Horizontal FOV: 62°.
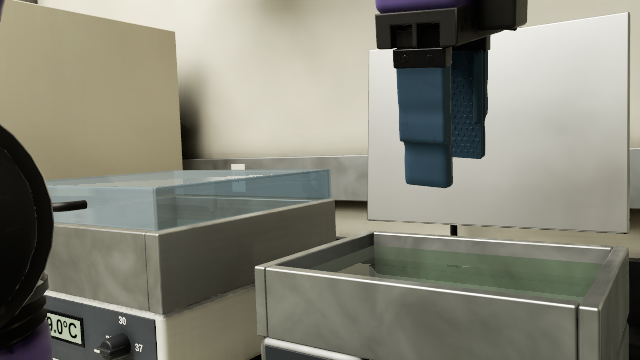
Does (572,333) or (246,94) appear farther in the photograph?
(246,94)

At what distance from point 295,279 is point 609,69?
332mm

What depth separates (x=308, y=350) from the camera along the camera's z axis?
0.428 m

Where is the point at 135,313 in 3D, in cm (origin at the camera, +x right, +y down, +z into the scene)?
(-18.8, 13.6, 54.7)

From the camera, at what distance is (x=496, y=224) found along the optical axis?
0.531 m

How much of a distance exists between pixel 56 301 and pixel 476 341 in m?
0.493

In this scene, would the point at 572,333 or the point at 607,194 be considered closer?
the point at 572,333

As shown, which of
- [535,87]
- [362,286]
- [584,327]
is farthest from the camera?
[535,87]

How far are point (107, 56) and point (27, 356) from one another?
880 millimetres

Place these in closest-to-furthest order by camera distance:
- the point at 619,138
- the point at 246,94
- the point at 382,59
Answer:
1. the point at 619,138
2. the point at 382,59
3. the point at 246,94

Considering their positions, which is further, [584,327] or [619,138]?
[619,138]

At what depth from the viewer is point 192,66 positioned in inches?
46.36

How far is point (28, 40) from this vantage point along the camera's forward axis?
2.758 ft

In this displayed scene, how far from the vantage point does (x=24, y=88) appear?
2.742 feet

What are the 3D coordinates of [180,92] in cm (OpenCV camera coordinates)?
(-31.3, -19.6, 120.5)

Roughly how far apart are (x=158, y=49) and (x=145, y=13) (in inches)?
10.14

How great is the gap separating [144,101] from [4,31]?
0.265m

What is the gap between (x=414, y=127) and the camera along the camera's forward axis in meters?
0.319

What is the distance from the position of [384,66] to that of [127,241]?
33.3 cm

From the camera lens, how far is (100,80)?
94.5 centimetres

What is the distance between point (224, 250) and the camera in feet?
1.945

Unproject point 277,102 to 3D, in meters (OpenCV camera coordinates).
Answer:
(-0.083, -0.152, 1.054)

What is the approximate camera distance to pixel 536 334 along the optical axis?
32.7cm
